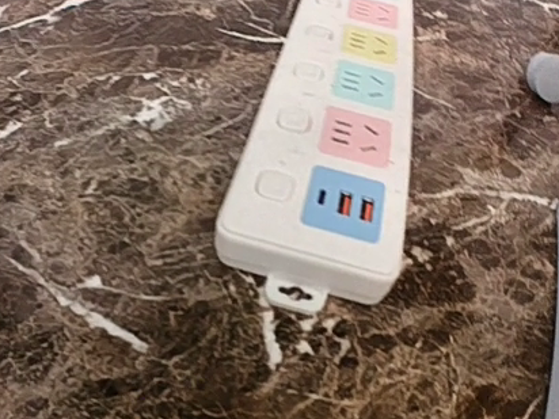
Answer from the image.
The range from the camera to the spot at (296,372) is 186 millimeters.
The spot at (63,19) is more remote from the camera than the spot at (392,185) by 108 millimeters.
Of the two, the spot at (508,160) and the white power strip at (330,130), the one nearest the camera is the white power strip at (330,130).
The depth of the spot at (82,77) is 277 millimeters.
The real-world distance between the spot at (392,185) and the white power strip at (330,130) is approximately 41 millimeters.
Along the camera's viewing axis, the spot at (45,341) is 179 millimeters out.
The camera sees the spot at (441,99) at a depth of 298 millimeters.
